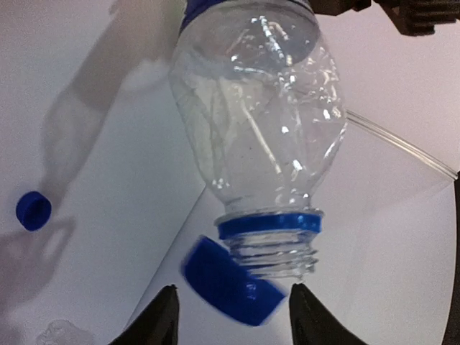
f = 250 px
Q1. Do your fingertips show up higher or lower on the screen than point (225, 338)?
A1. higher

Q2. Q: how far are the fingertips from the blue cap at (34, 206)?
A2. 6.4 inches

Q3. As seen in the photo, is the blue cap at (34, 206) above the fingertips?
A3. yes

